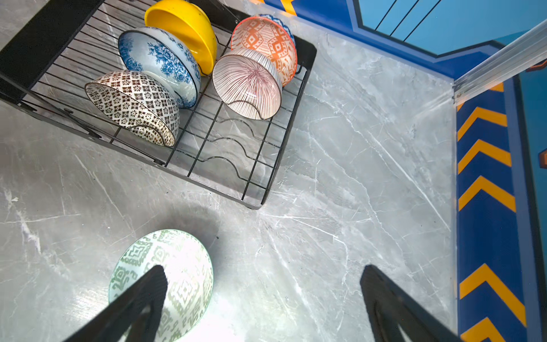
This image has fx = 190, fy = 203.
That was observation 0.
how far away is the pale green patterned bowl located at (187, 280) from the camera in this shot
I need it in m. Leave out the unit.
0.278

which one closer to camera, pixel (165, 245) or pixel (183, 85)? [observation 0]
pixel (165, 245)

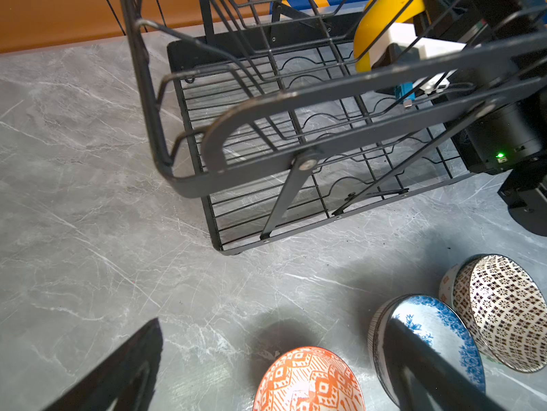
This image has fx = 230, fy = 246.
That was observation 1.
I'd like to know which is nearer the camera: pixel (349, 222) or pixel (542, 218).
pixel (542, 218)

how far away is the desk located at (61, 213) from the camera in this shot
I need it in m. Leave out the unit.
0.309

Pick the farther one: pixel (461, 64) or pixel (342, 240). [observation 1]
pixel (342, 240)

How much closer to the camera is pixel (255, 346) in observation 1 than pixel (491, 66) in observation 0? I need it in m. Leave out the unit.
0.132

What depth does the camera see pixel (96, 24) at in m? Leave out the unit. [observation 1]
0.388

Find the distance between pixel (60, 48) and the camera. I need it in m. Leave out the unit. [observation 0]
0.316

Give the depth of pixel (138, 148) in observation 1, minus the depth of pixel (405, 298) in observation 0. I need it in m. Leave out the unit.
0.270

